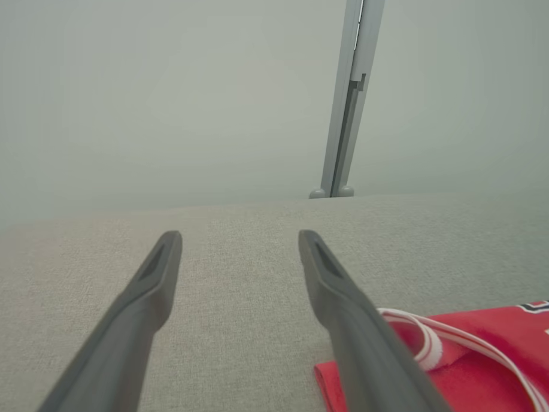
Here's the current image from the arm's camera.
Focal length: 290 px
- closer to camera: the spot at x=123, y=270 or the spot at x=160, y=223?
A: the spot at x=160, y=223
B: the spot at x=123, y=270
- B: the spot at x=123, y=270
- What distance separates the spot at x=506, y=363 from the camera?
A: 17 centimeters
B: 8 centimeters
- A: 17 centimeters
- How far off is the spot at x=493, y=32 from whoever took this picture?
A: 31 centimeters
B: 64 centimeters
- B: 64 centimeters
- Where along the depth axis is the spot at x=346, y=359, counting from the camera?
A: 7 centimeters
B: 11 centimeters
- A: 7 centimeters
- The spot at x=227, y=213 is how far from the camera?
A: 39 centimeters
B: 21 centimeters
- A: 39 centimeters
